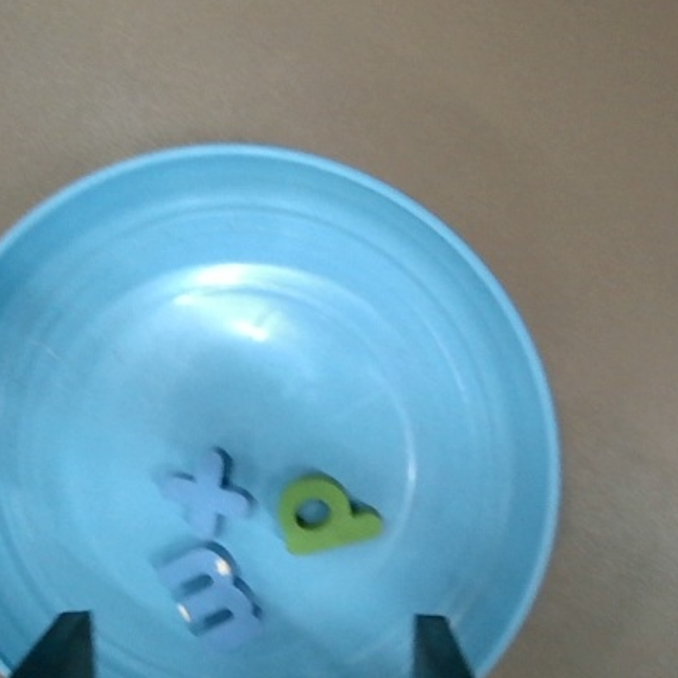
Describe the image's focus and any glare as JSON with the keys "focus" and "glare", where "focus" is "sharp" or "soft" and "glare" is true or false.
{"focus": "soft", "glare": true}
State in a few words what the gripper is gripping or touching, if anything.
Nothing visible between the jaws
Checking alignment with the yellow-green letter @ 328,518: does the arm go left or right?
Right.
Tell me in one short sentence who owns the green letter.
I can't tell who owns the green letter from a photo.
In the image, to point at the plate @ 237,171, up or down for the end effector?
Up.
